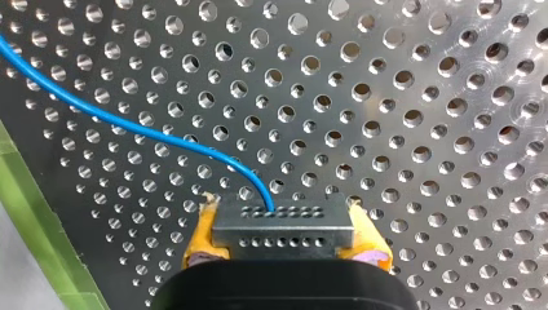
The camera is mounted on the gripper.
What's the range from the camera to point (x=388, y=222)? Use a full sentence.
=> The estimated depth of point (x=388, y=222) from the camera is 22.1 cm.
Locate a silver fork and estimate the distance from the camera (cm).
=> I can't spot any silver fork.
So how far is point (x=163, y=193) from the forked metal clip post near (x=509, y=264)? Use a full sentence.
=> I can't find the forked metal clip post in this picture.
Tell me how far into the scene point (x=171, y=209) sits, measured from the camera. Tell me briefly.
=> The image puts point (x=171, y=209) at a depth of 25.0 cm.
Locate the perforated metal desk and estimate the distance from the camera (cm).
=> (x=388, y=97), 19.1 cm
